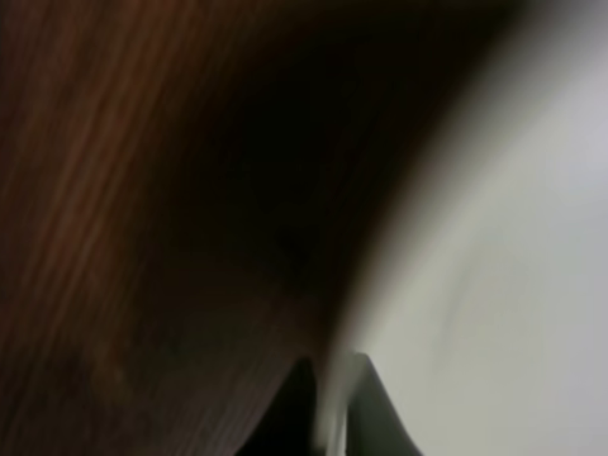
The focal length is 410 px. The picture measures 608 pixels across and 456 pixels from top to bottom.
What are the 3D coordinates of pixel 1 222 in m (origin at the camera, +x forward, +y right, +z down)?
(0.092, -0.066, -0.001)

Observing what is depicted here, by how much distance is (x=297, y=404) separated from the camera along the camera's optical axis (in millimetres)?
71

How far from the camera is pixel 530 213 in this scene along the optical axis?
0.362ft

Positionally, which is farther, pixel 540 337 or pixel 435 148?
pixel 540 337

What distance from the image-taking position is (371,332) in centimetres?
11.4

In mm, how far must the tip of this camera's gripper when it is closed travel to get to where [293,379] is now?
15

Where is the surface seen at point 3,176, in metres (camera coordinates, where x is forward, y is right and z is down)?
(0.089, -0.064, -0.011)

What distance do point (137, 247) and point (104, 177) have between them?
0.057ft

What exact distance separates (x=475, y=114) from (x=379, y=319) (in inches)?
2.34

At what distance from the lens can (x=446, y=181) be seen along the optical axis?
104mm

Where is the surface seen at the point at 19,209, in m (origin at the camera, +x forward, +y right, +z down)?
(0.092, -0.062, -0.004)

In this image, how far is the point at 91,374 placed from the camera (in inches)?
4.19

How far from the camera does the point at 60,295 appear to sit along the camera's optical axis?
9.9cm

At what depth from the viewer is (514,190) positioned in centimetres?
10.8

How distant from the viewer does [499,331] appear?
0.121m

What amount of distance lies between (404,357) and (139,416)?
7.5cm

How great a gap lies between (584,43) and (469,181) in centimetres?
4.4

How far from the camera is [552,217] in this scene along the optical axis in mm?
112

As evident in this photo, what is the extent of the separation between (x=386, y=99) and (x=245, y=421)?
0.095 metres

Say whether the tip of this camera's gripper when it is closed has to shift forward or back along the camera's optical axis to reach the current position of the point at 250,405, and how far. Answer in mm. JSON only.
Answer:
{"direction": "forward", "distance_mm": 21}

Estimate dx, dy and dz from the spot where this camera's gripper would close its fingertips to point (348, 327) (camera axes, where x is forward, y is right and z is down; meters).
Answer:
(0.018, 0.008, -0.007)

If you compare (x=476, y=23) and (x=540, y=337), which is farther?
(x=540, y=337)

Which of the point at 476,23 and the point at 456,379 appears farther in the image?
the point at 456,379

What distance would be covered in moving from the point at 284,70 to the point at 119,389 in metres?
0.090

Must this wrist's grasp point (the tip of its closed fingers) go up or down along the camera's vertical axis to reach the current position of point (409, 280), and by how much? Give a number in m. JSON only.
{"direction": "up", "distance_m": 0.020}
